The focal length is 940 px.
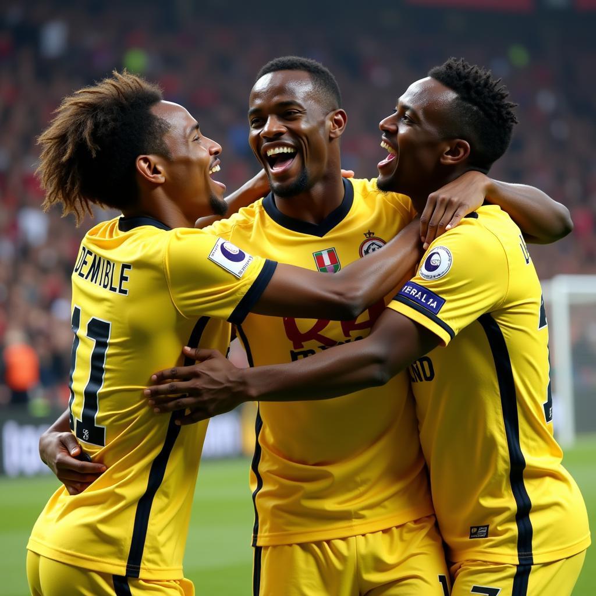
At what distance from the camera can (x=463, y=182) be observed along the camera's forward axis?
3.51 metres

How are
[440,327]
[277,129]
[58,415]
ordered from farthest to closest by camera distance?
[58,415], [277,129], [440,327]

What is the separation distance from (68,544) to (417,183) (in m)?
1.85

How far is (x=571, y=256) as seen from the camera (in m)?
22.6

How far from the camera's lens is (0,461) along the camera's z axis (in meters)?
12.8

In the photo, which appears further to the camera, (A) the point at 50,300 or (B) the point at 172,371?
(A) the point at 50,300

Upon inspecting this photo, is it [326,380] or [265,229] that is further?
[265,229]

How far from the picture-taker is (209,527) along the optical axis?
9391mm

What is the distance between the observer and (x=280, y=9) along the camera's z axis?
84.0 feet

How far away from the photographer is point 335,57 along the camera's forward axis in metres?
25.5

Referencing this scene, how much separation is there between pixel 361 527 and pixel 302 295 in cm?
90

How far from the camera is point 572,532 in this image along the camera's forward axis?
3373mm

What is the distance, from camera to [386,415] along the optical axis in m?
3.53

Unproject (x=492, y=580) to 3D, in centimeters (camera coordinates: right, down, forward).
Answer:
(67, 98, 326)

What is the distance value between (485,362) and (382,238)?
0.66 m

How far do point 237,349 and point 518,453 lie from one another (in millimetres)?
12248

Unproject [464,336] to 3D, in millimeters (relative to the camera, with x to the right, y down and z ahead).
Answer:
(595, 139, 3359)

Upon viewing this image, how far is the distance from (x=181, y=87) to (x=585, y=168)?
1092 cm

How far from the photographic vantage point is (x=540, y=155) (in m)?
24.9

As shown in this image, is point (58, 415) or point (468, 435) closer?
point (468, 435)

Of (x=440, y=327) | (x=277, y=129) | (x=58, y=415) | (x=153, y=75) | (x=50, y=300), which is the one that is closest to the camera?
(x=440, y=327)

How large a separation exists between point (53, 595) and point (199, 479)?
950cm

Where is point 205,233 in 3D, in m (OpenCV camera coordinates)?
(-0.32, -0.23, 3.29)
